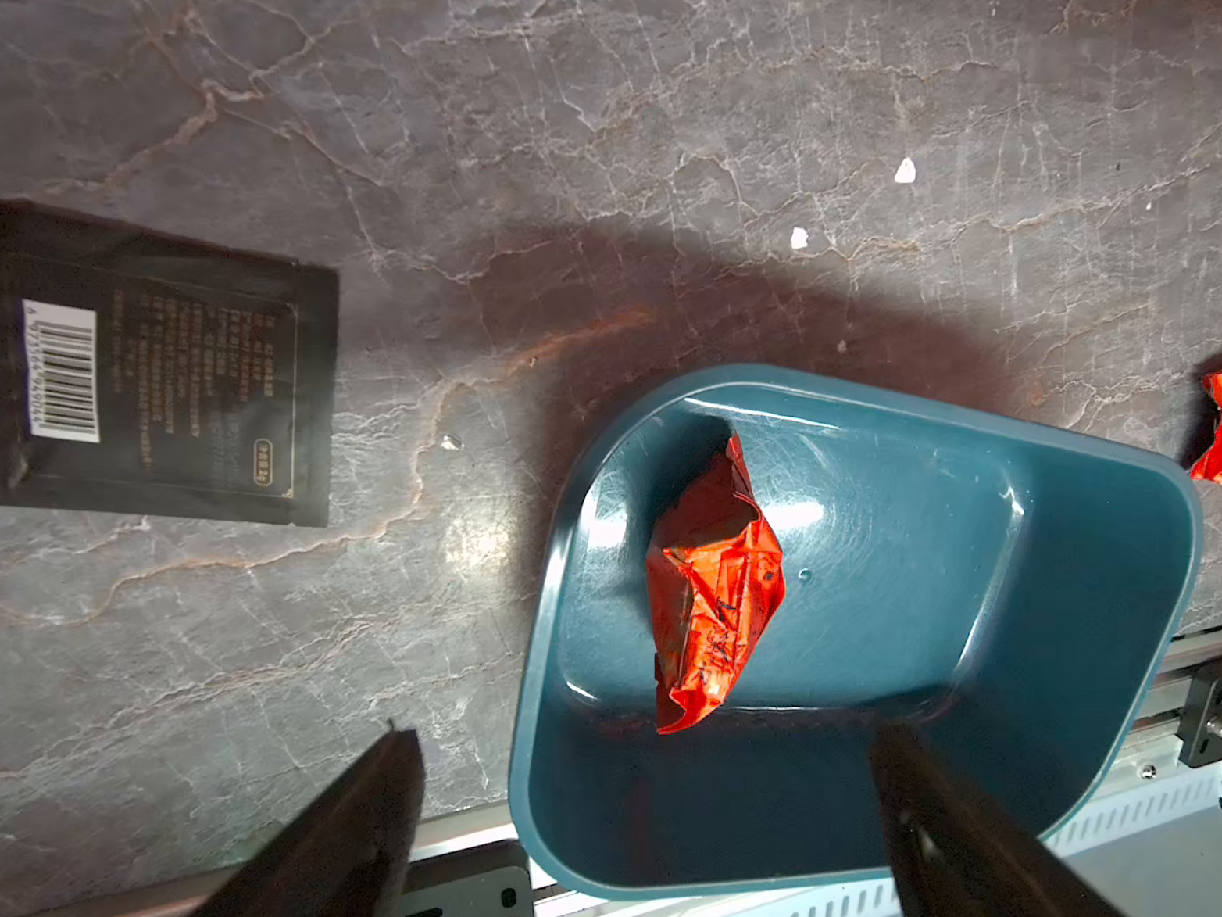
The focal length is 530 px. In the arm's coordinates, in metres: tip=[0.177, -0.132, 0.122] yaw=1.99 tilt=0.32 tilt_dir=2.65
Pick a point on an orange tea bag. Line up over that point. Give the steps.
Orange tea bag: pixel (714, 547)
Going straight down, the gripper lands at: (572, 513)
Gap right in the picture ~ 0.043 m
Gap up in the picture ~ -0.003 m
Picture right, in the arm's axes = (cos(yaw), sin(yaw)) = (cos(1.99), sin(1.99)) = (-0.407, 0.913)
Picture up, in the arm's axes = (-sin(yaw), cos(yaw)) = (-0.913, -0.407)
Move = gap right * picture right + gap up * picture up = 0.043 * (-0.407, 0.913) + (-0.003) * (-0.913, -0.407) = (-0.015, 0.040) m
Goal = tip + move = (0.177, -0.132) + (-0.015, 0.040) = (0.162, -0.092) m
Distance to move = sqrt((-0.015)**2 + 0.040**2) = 0.043 m
Lined up to begin with (within 0.02 m)? 0.043 >= 0.02, so no
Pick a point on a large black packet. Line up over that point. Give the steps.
Large black packet: pixel (151, 349)
Going straight down, the gripper lands at: (572, 513)
Gap right in the picture ~ -0.122 m
Gap up in the picture ~ 0.061 m
Picture right, in the arm's axes = (cos(yaw), sin(yaw)) = (cos(1.99), sin(1.99)) = (-0.407, 0.913)
Picture up, in the arm's axes = (-sin(yaw), cos(yaw)) = (-0.913, -0.407)
Move = gap right * picture right + gap up * picture up = -0.122 * (-0.407, 0.913) + 0.061 * (-0.913, -0.407) = (-0.006, -0.136) m
Goal = tip + move = (0.177, -0.132) + (-0.006, -0.136) = (0.171, -0.268) m
Distance to move = sqrt((-0.006)**2 + (-0.136)**2) = 0.136 m
Lined up to begin with (within 0.02 m)? 0.136 >= 0.02, so no
